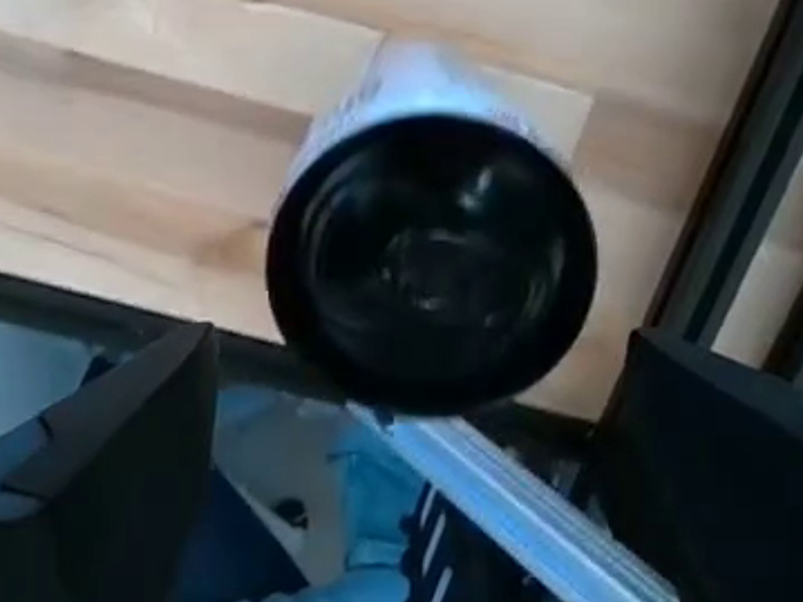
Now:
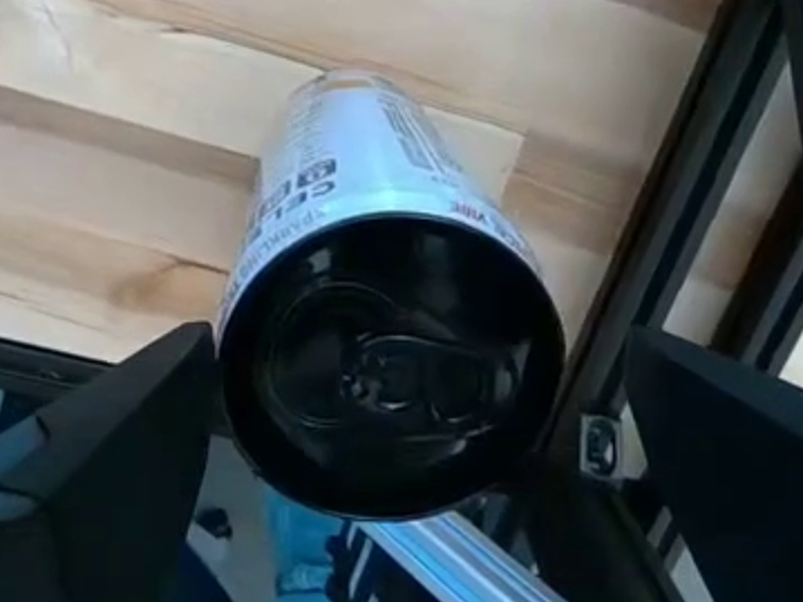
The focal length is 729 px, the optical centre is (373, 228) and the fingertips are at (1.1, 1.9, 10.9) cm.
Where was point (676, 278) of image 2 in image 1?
[751, 243]
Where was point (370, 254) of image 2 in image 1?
[409, 156]
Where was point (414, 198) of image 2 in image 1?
[451, 101]
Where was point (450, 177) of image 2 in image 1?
[489, 95]
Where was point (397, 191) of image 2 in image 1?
[435, 96]
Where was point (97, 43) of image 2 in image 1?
[182, 15]
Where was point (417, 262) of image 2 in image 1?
[453, 165]
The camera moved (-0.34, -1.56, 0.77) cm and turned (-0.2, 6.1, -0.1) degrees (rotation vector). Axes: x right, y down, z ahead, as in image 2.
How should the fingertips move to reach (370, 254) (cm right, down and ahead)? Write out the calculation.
Same point in image 1: (409, 156)
Lens distortion: small
With the camera's turn undone = (409, 156) rotated by (0.2, -6.1, 0.1) degrees = (331, 153)
Disparity in y = 153 - 254 = -101 px
Pixels from centre = 153 - 228 = -75 px
Depth = (focal length * move down - pixels from centre * move ahead) / disparity = (729 * (-1.56) - (-75) * 0.77) / (-101) = (-1137.24 - (-57.75)) / (-101) = -1079.49 / (-101) = 10.7 cm
Right of the camera = (x - centre x) * depth / focal length = (370 - 373) * 10.7 / 729 = 0.0 cm
Down from the camera = (y - centre y) * depth / focal length = (254 - 228) * 10.7 / 729 = 0.4 cm
From the fingertips = (right, down, depth) - fingertips = (0.0, 0.4, 10.7) - (1.1, 1.9, 10.9) = (-1.1, -1.5, -0.2) cm
Between the fingers? maybe
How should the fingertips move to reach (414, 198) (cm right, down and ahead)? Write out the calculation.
Same point in image 1: (451, 101)
Lens distortion: small
With the camera's turn undone = (451, 101) rotated by (0.2, -6.1, 0.1) degrees = (373, 99)
Disparity in y = 99 - 198 = -99 px
Pixels from centre = 99 - 228 = -129 px
Depth = (focal length * move down - pixels from centre * move ahead) / disparity = (729 * (-1.56) - (-129) * 0.77) / (-99) = (-1137.24 - (-99.33)) / (-99) = -1037.91 / (-99) = 10.5 cm
Right of the camera = (x - centre x) * depth / focal length = (414 - 373) * 10.5 / 729 = 0.6 cm
Down from the camera = (y - centre y) * depth / focal length = (198 - 228) * 10.5 / 729 = -0.4 cm
From the fingertips = (right, down, depth) - fingertips = (0.6, -0.4, 10.5) - (1.1, 1.9, 10.9) = (-0.5, -2.3, -0.4) cm
Between the fingers? no
